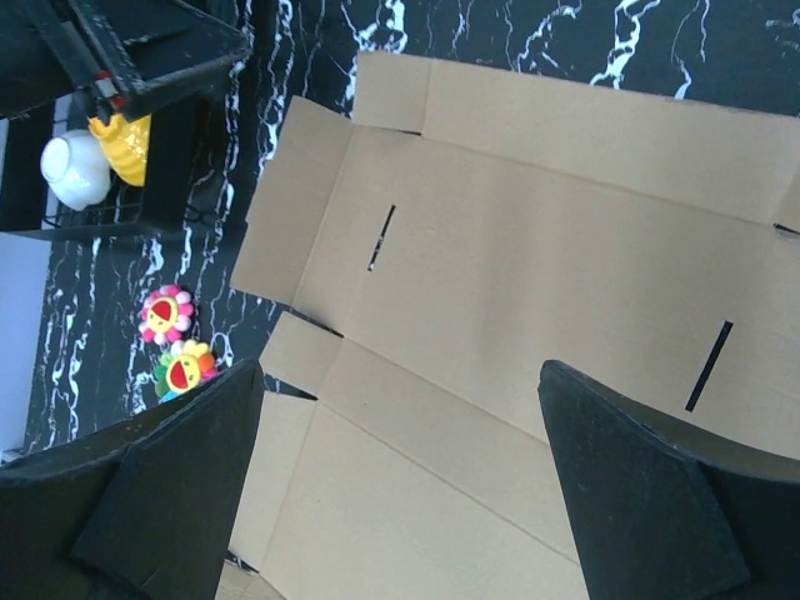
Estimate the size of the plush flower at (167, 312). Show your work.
Physical span ≈ 6.2 cm
Edge pixels: (159, 342), (175, 286)
Span in pixels = √((175 - 159)² + (342 - 286)²) = 58 px
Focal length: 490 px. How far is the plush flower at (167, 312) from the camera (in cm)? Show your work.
Depth = focal length · physical span / span in pixels = 490 · 6.2 / 58 = 52.4 cm
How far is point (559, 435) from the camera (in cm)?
13.0
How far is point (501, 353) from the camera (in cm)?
35.5
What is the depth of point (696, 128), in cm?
30.7
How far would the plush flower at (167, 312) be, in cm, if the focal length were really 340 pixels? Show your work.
Depth = focal length · physical span / span in pixels = 340 · 6.2 / 58 = 36.3 cm
